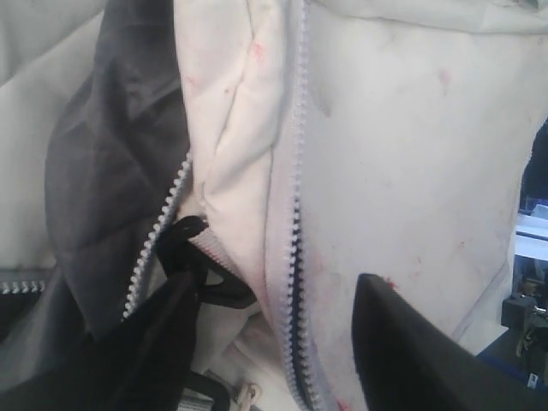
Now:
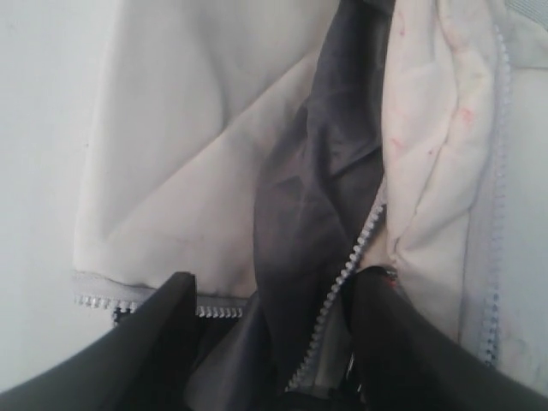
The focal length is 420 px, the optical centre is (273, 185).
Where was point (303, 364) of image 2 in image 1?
hidden
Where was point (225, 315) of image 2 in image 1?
[30, 289]
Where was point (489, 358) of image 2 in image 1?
[290, 291]
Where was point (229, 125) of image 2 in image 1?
[19, 71]
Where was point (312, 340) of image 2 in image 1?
[128, 301]
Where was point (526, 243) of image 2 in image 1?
[353, 188]
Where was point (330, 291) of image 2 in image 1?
[144, 248]
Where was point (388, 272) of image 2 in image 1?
[203, 221]
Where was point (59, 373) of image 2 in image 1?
on the gripper
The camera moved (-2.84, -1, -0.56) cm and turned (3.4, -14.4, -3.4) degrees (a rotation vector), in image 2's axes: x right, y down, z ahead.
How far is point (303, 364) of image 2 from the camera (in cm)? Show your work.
Same point in image 1: hidden, so can't triangulate
Estimated depth ≈ 15.4 cm
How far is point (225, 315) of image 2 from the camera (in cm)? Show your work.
Same point in image 1: (30, 289)
Lens distortion: small
Without the rotation = (30, 289) rotated by (-3.4, 14.4, 3.4) degrees = (147, 293)
Parallax in x = 147 − 225 = -78 px
Pixels from centre = 147 − 273 = -126 px
Depth = (focal length × move right − pixels from centre × move ahead) ÷ parallax = (420 × (-2.84) − (-126) × (-0.56)) ÷ (-78) = (-1192.8 − 70.56) ÷ (-78) = -1263.36 ÷ (-78) = 16.2 cm
